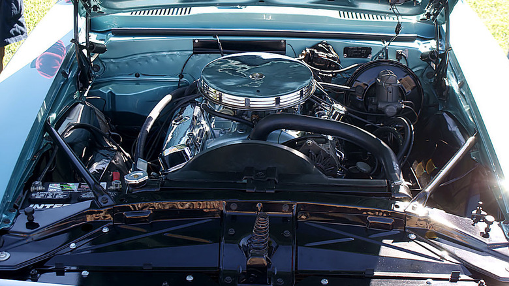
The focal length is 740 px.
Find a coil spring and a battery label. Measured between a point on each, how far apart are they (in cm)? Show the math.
Coil spring: at (260, 235), depth ≈ 186.8 cm
Battery label: at (70, 187), depth ≈ 213.4 cm
Difference in the image plane ≈ 55.6 cm
Depth difference = 213.4 - 186.8 = 26.6 cm
Distance = √(difference in the image plane² + depth difference²) = √(55.6² + 26.6²) = 61.6 cm
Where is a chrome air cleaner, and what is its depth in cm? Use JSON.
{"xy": [257, 81], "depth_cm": 229.7}
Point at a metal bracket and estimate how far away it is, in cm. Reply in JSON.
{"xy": [260, 179], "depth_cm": 201.4}
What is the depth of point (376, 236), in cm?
197.5
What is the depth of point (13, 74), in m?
2.528
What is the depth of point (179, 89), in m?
2.755
